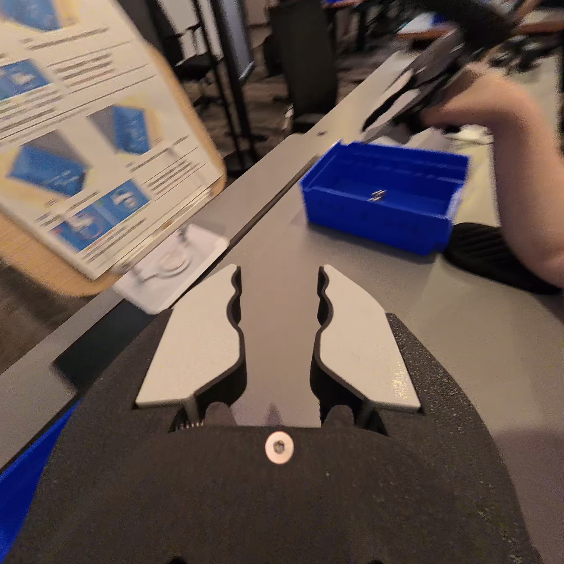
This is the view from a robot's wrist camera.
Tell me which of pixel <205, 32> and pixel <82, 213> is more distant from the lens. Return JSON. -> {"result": "pixel <205, 32>"}
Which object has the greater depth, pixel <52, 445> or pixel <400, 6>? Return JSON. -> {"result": "pixel <400, 6>"}
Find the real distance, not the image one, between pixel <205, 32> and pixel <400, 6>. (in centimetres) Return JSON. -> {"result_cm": 525.0}
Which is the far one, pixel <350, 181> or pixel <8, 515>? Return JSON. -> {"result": "pixel <350, 181>"}
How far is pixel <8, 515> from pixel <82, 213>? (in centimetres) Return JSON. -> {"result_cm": 33.8}
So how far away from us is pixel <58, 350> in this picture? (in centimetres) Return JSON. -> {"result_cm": 43.0}
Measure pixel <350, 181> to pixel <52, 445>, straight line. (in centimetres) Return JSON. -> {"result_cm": 72.6}
